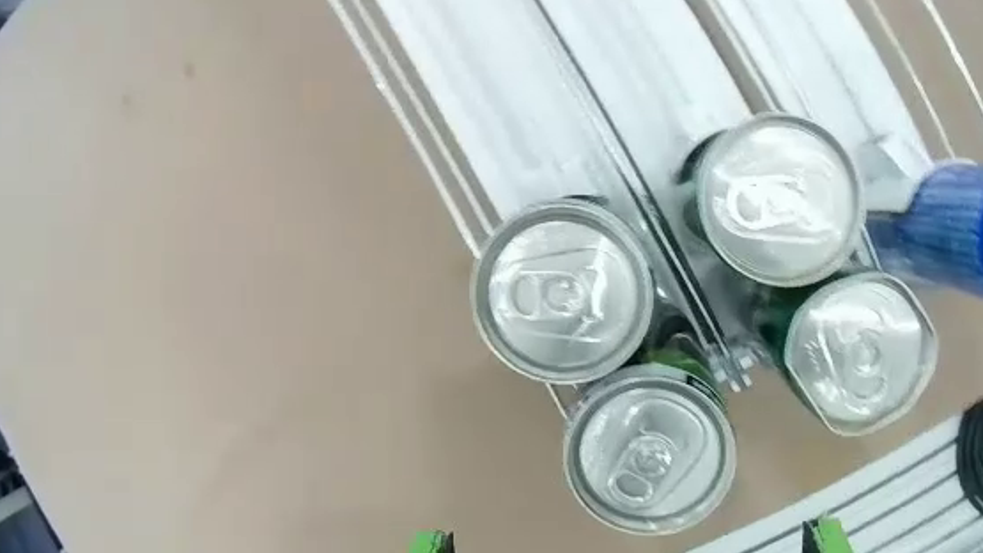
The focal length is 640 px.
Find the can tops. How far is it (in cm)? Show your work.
Pixel: (649, 445)
Endpoints: (589, 512), (707, 394)
Size in pixels = sqrt((707 - 589)^2 + (512 - 394)^2) = 167 px
Actual size ≈ 5.4 cm
Depth = focal length * actual size / size in pixels = 640 * 5.4 / 167 = 20.7 cm
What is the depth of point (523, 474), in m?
0.365
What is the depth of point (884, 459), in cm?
47.7
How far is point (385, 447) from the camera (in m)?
0.374
